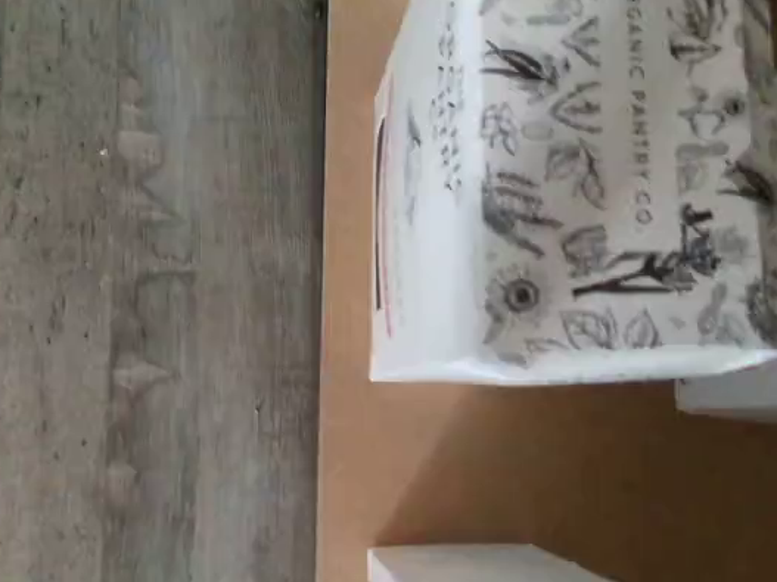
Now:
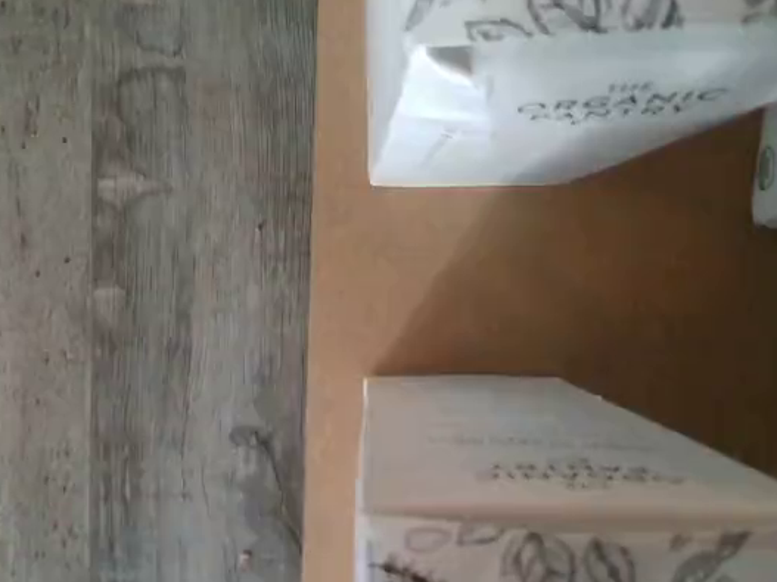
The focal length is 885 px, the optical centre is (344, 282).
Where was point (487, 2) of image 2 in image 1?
[538, 328]
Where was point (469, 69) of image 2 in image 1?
[525, 365]
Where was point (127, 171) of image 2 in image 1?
[141, 362]
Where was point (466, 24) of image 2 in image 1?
[526, 341]
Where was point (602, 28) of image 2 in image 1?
[612, 347]
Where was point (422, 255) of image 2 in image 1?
[413, 440]
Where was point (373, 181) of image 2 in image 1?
[372, 378]
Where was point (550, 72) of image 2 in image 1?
[576, 367]
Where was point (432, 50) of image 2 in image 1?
[500, 355]
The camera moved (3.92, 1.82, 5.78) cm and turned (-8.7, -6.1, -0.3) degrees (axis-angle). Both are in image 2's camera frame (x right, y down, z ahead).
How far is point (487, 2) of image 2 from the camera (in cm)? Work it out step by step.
In image 1: (538, 328)
Lens distortion: small
Corrected for the turn = (538, 328) rotated by (8.7, 6.1, 0.3) degrees = (641, 194)
Parallax in y = 194 − 2 = 192 px
Pixels from centre = 194 − 282 = -88 px
Depth = (focal length × move down − pixels from centre × move ahead) ÷ parallax = (885 × 1.82 − (-88) × 5.78) ÷ 192 = (1610.7 − (-508.64)) ÷ 192 = 2119.34 ÷ 192 = 11.0 cm
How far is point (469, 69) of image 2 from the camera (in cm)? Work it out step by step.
In image 1: (525, 365)
Lens distortion: small
Corrected for the turn = (525, 365) rotated by (8.7, 6.1, 0.3) degrees = (625, 232)
Parallax in y = 232 − 69 = 163 px
Pixels from centre = 232 − 282 = -50 px
Depth = (focal length × move down − pixels from centre × move ahead) ÷ parallax = (885 × 1.82 − (-50) × 5.78) ÷ 163 = (1610.7 − (-289)) ÷ 163 = 1899.7 ÷ 163 = 11.7 cm
